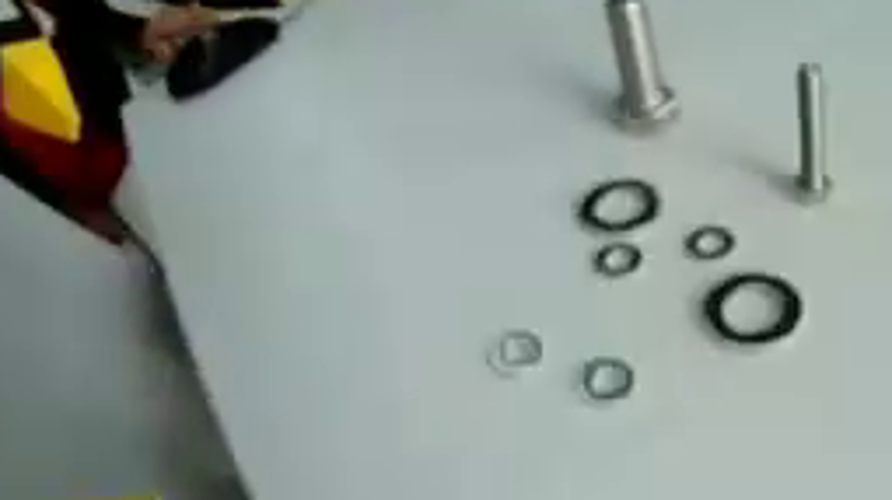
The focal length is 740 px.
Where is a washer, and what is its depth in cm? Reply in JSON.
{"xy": [781, 323], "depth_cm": 24.3}
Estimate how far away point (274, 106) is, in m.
0.484
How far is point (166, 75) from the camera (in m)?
0.559
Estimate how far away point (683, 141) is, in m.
0.338
